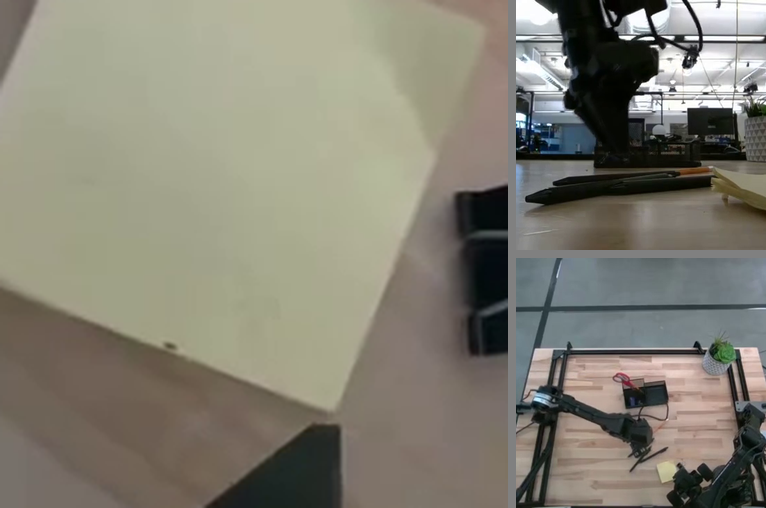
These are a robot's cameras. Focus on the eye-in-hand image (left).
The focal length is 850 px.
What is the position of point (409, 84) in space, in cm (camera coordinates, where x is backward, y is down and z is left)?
(-15.8, -3.1, -2.9)

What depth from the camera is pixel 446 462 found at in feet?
0.524

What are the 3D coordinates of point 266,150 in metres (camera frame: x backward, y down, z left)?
(-0.157, -0.018, -0.003)

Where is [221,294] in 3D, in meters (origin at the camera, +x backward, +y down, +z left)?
(-0.155, 0.007, 0.005)

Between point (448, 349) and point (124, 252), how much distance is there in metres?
0.063

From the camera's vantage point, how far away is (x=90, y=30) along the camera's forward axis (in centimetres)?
15.8

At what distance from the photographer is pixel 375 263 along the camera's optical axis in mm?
155

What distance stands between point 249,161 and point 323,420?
5.0 centimetres

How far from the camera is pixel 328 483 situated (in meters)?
0.087

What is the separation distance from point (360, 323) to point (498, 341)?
0.090 ft

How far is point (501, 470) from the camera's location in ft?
0.523

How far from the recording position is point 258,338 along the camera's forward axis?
155 millimetres

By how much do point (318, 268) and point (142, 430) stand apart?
0.143 ft

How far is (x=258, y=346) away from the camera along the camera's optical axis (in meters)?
0.155

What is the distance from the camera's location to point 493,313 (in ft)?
0.518

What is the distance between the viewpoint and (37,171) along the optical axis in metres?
0.157

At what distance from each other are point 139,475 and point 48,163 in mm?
57
